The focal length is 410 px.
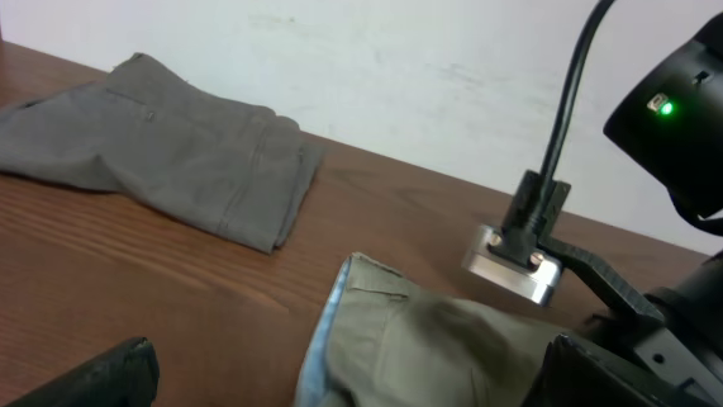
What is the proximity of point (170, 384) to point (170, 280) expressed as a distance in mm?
88

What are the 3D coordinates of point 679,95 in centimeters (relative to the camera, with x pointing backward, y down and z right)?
(-15.9, -4.1, 12.2)

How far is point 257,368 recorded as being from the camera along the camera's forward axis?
0.880ft

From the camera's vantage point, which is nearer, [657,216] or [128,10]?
[128,10]

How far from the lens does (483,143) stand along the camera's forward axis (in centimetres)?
59.4

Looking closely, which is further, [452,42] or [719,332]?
[452,42]

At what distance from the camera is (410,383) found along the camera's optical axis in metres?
0.286

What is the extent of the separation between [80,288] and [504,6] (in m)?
0.526

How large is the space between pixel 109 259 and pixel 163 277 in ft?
0.145

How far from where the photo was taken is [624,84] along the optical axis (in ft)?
1.764

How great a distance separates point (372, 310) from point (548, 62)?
40.6cm

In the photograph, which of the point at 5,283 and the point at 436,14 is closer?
the point at 5,283

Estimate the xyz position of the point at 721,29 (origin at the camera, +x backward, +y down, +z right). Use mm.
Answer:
(-156, -64, 134)

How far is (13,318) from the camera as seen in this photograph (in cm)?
24.7

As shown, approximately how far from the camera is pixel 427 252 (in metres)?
0.437

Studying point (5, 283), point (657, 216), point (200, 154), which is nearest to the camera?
point (5, 283)

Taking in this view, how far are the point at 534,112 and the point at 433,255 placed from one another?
0.273 m

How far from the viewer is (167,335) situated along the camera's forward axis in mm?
270

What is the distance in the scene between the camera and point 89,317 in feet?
0.863

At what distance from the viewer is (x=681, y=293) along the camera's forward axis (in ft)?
0.522

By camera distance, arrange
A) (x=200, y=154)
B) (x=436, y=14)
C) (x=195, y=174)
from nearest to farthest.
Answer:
(x=195, y=174), (x=200, y=154), (x=436, y=14)

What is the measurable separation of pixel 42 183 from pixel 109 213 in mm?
71

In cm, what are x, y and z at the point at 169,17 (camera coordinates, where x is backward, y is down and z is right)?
(-54.5, -24.9, -25.8)
